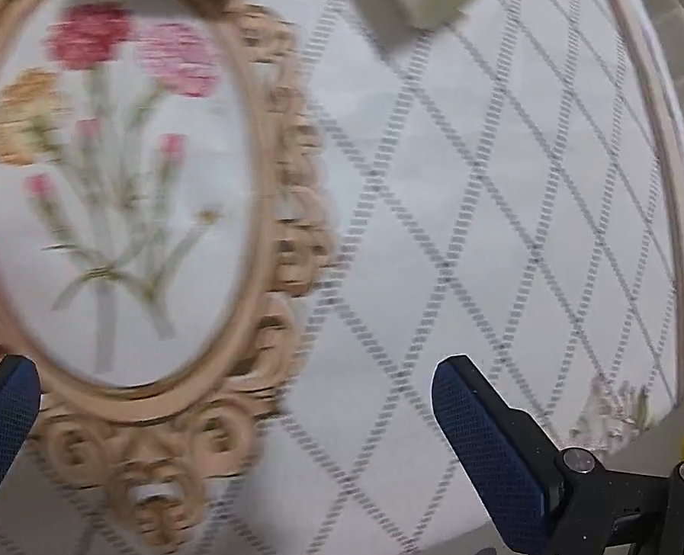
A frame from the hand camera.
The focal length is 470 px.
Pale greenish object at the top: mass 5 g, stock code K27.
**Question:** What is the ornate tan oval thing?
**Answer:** It is a decorative frame around a picture of flowers.

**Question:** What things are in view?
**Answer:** Flower picture, ornate oval frame, diamond-patterned surface, gripper fingers, pale greenish object

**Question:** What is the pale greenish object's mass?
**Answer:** 5 g

**Question:** From this vantage point, how far off is the spot at pixel column 270, row 453? [centimetres]
**Answer:** About 22.9 cm

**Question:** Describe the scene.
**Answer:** A pale surface with a grey dashed diamond pattern fills most of the view, with a large oval picture of pink, red and yellow-orange flowers in an ornate tan frame on the left. Dark blue and black gripper fingers reach in from the lower edges. A pale greenish object is partly visible at the top.

